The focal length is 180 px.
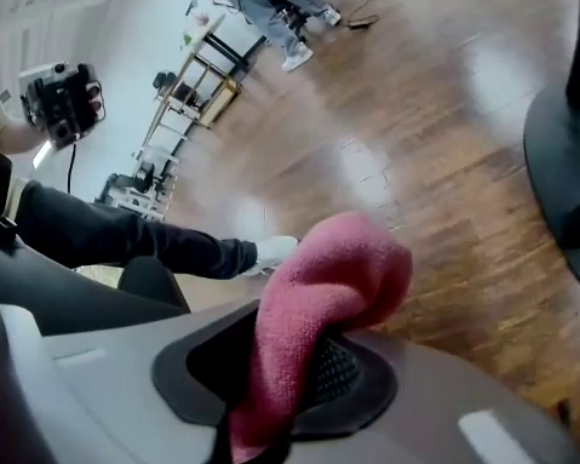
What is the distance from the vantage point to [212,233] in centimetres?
107.1

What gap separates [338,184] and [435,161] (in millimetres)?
288

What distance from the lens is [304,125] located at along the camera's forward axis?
76.4 centimetres

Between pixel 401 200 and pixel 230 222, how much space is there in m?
0.81

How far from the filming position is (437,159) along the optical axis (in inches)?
14.86

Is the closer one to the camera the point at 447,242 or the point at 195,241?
the point at 447,242

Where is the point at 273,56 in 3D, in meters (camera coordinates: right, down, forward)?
(-0.157, -1.873, 1.444)

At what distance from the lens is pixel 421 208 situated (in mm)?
390

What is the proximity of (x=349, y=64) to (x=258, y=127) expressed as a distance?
2.193 feet

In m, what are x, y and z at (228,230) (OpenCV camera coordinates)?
(-0.332, -0.004, 0.949)

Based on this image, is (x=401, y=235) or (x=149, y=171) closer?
(x=401, y=235)

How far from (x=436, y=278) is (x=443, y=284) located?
20mm

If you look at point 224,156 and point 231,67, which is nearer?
point 224,156

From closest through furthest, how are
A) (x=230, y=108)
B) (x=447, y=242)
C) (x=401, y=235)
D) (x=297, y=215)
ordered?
(x=447, y=242), (x=401, y=235), (x=297, y=215), (x=230, y=108)

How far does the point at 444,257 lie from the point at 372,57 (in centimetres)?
87.3

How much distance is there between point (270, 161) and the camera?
86.6cm

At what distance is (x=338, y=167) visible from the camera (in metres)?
0.58

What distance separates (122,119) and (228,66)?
102.80 inches

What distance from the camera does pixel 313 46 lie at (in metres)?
0.95

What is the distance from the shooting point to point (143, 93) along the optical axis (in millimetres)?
2306

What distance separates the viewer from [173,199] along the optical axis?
220.3cm

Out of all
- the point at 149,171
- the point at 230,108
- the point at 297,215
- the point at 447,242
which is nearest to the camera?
the point at 447,242

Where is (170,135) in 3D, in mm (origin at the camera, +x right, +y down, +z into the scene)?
(-2769, -2206, 3364)
